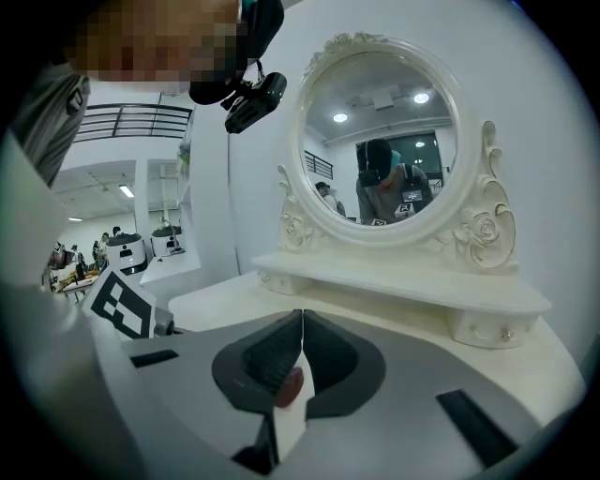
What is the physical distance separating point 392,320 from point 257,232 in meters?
0.656

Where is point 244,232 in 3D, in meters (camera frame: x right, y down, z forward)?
(-0.333, -0.050, 0.793)

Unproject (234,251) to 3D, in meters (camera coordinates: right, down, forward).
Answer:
(-0.386, 0.060, 0.779)

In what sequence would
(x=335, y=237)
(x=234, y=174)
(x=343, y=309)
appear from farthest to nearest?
(x=234, y=174) → (x=335, y=237) → (x=343, y=309)

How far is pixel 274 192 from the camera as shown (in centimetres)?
57.7

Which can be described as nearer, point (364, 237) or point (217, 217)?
point (364, 237)

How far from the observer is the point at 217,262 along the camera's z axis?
709 mm

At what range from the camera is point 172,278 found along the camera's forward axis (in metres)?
0.536

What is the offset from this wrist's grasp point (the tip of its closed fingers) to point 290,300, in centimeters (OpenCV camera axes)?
(-2.3, 10.4, 25.4)

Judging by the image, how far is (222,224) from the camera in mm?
718

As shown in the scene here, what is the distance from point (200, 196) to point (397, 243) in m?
0.840

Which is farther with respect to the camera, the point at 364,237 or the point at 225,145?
the point at 225,145

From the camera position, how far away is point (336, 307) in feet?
1.028

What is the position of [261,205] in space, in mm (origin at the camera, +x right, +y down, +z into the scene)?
(-192, -170, 652)

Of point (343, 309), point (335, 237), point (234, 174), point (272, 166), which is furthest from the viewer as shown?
point (234, 174)

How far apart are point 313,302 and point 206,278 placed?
0.627 metres

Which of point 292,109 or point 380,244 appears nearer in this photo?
point 380,244

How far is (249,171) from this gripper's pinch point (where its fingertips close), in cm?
74.1

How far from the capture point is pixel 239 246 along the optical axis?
0.822 meters

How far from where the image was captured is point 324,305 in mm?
327

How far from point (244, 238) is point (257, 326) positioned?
31.25 inches

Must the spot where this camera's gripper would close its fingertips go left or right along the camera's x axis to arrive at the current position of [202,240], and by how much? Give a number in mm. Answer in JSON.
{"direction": "left", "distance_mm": 500}

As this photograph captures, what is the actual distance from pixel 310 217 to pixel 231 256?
56.8cm

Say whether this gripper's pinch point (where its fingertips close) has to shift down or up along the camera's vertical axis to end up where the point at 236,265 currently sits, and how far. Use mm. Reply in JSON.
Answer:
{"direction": "down", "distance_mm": 91}

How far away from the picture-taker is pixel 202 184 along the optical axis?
623 mm

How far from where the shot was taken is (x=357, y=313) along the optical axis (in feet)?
0.917

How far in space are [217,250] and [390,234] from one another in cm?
78.0
